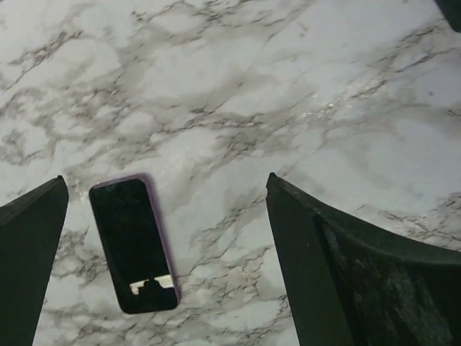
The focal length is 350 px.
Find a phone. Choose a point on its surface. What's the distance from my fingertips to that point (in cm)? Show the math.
Where the fingertips would meet: pixel (165, 187), depth ≈ 14.9 cm
Phone: pixel (121, 203), depth ≈ 37.1 cm
Forward = object depth − fingertip depth = 37.1 − 14.9 = 22.2 cm
Right of the fingertips ≈ -5.6 cm
Down from the fingertips ≈ 4.7 cm
Distance = √(forward² + right² + down²) = √(22.2² + (-5.6)² + 4.7²) = 23.4 cm
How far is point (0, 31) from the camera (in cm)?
40.9
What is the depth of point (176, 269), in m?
0.37
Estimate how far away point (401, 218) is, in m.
0.31
